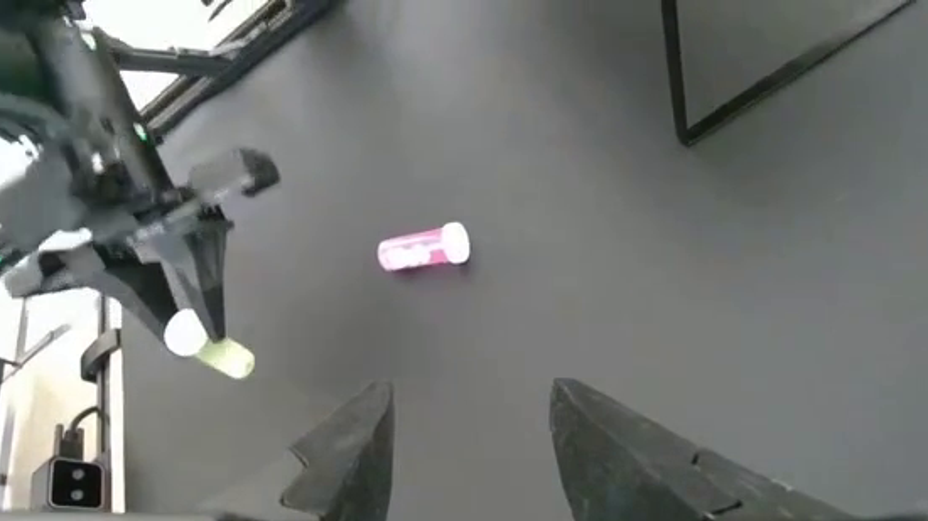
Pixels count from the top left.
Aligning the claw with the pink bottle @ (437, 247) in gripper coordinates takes 0.2cm to the right and 3.8cm down.
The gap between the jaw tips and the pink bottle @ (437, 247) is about 27.2cm.
